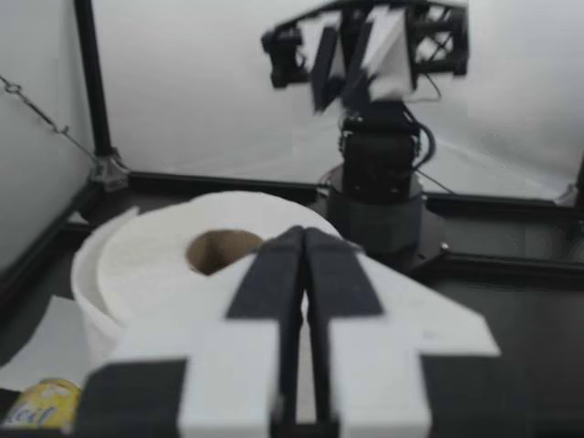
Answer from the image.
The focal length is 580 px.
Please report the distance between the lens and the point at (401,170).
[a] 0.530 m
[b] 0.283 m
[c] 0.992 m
[a] 0.530 m

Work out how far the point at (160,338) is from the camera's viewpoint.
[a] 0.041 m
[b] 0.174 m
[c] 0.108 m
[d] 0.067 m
[d] 0.067 m

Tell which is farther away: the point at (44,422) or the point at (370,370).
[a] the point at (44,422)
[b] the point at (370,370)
[a] the point at (44,422)

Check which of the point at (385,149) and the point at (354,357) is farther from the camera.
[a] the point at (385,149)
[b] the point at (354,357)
[a] the point at (385,149)

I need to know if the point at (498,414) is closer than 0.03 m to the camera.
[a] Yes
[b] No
[b] No

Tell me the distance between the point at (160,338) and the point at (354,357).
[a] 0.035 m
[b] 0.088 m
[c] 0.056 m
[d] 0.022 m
[d] 0.022 m

